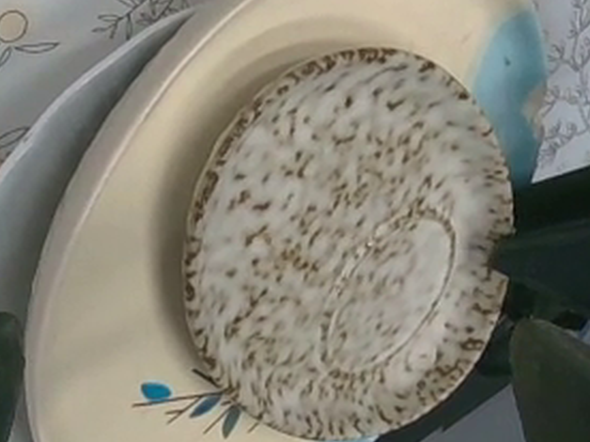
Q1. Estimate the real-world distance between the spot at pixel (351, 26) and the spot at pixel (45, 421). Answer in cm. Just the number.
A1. 12.6

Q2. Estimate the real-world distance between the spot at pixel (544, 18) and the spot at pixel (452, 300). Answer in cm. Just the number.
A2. 13.3

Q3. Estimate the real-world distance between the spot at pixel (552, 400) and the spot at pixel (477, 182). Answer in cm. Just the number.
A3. 15.9

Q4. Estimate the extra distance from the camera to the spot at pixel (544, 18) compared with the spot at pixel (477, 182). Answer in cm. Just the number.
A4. 8.0

